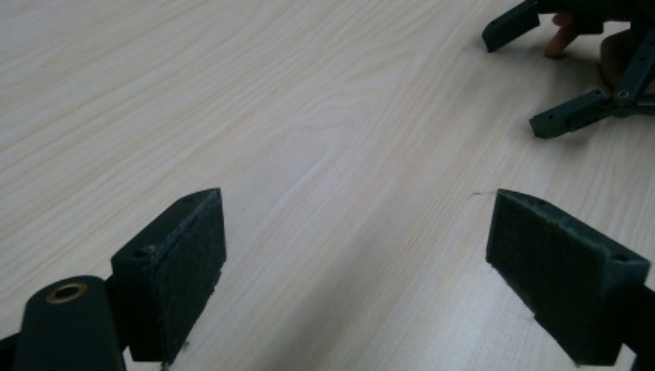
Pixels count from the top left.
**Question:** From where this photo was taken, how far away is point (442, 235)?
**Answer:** about 188 mm

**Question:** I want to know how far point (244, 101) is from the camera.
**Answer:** about 226 mm

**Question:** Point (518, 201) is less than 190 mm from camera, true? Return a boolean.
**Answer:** true

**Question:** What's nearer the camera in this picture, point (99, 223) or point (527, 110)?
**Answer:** point (99, 223)

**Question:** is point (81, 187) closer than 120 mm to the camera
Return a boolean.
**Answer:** false

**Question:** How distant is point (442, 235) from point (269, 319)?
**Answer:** about 103 mm

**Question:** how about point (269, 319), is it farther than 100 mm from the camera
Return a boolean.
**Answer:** true

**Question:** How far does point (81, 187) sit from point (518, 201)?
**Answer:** about 209 mm

